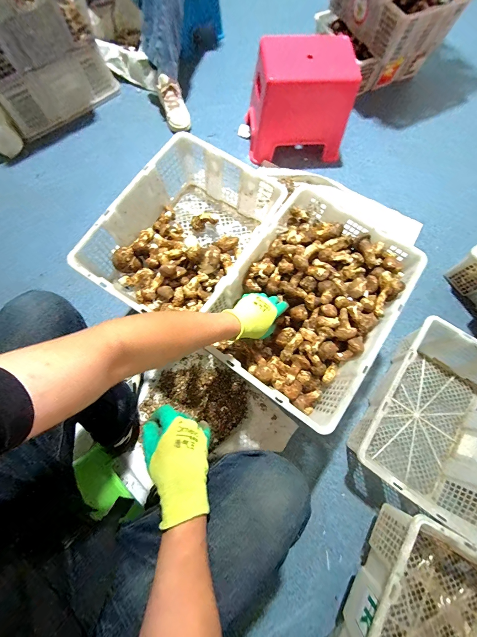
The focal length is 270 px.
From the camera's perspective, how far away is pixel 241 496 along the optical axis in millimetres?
378

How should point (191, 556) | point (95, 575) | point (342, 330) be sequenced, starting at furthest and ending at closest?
1. point (342, 330)
2. point (95, 575)
3. point (191, 556)

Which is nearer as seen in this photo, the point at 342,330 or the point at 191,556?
the point at 191,556

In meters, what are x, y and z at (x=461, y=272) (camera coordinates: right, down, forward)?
(0.836, -0.172, 1.018)

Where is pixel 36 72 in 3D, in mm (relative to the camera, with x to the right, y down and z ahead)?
(-811, -986, 1091)

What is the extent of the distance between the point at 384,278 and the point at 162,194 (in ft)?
2.151

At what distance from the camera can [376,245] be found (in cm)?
66.7

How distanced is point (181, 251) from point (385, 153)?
116.9cm

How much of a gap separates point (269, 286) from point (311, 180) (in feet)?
2.483

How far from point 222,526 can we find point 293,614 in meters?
0.689

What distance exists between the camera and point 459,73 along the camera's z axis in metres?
1.551

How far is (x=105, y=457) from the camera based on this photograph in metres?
0.795

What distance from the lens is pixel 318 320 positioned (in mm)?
633

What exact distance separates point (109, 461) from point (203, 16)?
81.34 inches

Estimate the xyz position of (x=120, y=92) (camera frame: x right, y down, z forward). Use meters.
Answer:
(-0.567, -1.084, 1.304)

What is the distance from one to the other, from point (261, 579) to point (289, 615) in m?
0.623

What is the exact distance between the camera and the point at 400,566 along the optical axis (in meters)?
0.559

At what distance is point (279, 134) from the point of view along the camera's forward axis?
113.1cm

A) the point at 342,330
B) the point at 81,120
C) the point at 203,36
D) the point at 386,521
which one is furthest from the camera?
the point at 203,36

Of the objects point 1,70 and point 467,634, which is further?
point 1,70

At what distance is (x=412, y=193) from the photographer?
121.3cm

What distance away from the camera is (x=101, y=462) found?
2.555 ft

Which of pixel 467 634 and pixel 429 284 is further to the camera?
pixel 429 284
